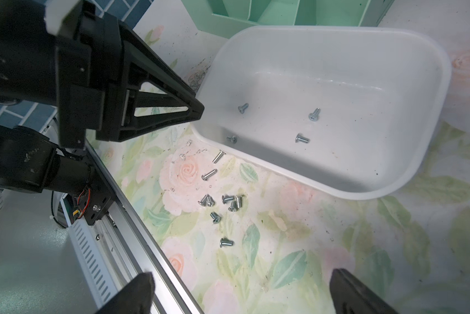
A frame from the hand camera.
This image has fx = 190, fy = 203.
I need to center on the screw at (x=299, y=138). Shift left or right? right
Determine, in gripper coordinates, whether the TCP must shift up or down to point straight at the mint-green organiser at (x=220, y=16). up
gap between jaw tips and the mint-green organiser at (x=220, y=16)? 14.8 inches
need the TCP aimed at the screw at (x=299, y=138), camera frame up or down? up
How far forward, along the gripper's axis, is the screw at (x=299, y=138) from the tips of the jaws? 7.0 inches
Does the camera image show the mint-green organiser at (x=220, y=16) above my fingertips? yes
